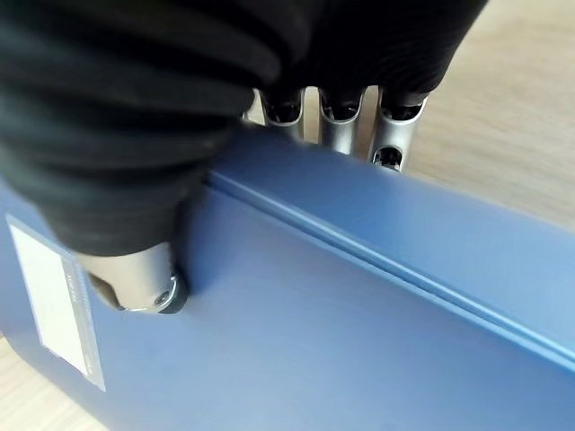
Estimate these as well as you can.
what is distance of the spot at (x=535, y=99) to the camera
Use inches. 4.7 inches
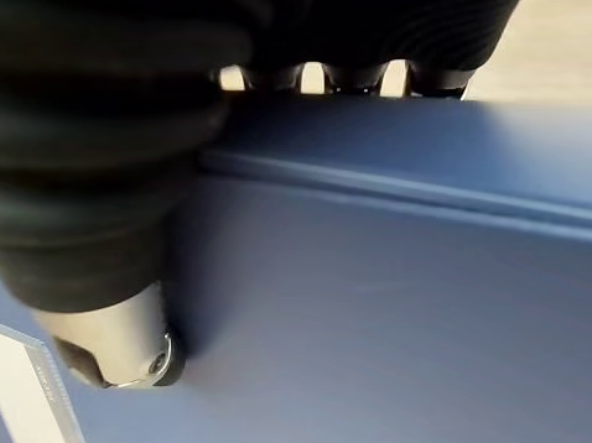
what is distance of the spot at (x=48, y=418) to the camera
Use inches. 5.5 inches
